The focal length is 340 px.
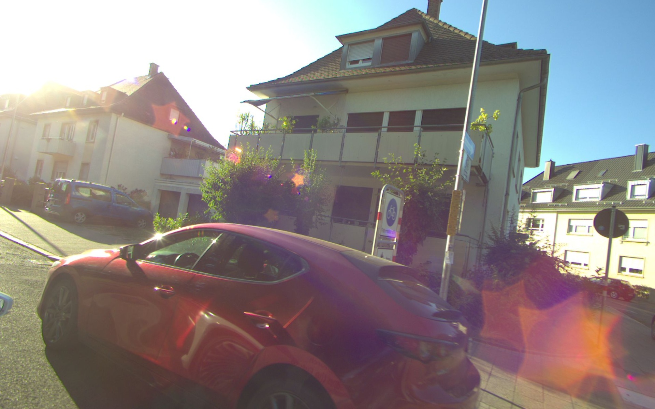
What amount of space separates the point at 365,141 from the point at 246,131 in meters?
5.11

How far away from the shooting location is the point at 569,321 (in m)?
7.39

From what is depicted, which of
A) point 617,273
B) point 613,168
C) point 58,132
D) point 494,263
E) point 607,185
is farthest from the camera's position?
point 613,168

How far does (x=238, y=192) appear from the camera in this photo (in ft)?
32.6

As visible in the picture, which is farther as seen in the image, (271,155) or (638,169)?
(638,169)

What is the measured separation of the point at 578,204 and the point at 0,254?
41788 mm

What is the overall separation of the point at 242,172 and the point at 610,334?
35.4 feet

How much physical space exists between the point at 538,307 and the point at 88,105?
108 ft

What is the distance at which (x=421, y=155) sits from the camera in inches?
361

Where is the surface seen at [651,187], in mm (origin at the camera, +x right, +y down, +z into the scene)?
(27704, -2180, 28930)

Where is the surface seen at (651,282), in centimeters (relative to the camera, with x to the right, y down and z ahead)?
(2616, 538, 2732)

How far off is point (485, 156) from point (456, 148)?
2.50ft

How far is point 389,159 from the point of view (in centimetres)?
962

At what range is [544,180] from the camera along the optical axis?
138 feet

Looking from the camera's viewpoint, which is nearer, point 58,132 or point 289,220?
point 289,220

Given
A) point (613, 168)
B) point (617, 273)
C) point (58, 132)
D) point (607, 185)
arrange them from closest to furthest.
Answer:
point (58, 132) < point (617, 273) < point (607, 185) < point (613, 168)

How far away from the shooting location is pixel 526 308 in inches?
248

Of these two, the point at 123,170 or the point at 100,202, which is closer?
the point at 100,202

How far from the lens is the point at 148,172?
1016 inches

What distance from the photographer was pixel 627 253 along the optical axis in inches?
1151

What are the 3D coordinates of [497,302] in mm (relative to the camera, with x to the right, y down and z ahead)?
(3371, 1719, 6751)

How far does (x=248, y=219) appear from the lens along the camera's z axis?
10.5 meters

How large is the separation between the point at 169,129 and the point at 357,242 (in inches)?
886
